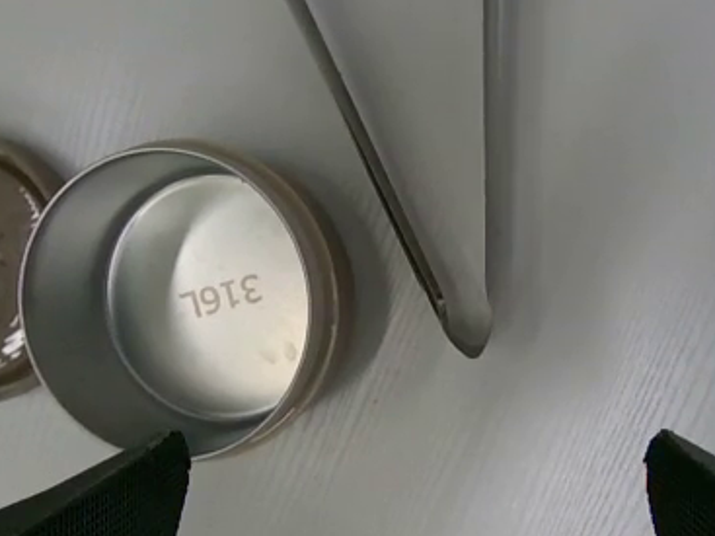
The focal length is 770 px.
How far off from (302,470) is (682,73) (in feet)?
0.704

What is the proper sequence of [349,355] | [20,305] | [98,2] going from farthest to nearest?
1. [98,2]
2. [349,355]
3. [20,305]

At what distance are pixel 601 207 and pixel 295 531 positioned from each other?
0.597 ft

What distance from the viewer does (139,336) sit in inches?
12.97

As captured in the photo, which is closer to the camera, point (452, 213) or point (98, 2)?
point (452, 213)

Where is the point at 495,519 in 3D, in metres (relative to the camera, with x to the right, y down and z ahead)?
(0.056, 0.101, 0.297)

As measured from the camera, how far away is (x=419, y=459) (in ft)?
0.997

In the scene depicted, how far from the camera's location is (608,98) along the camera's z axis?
0.282 meters

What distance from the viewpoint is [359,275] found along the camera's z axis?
30.7 centimetres

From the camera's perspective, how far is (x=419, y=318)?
11.89 inches

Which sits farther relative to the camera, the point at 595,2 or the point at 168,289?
the point at 168,289

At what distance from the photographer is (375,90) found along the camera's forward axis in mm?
304

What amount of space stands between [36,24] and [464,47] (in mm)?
179

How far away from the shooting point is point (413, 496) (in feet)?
1.000

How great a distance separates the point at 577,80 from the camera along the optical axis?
0.935ft

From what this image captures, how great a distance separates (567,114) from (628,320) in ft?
0.266

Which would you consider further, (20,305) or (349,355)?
(349,355)

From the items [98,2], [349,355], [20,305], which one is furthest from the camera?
[98,2]

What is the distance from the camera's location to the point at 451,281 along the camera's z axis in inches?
11.75

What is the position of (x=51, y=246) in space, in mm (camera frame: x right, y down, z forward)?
(-109, -7, 286)

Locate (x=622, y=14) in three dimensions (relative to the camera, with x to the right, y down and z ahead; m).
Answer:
(0.097, -0.093, 0.281)

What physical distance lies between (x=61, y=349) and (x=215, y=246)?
0.071 m

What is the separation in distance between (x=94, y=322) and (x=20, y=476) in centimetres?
9.1
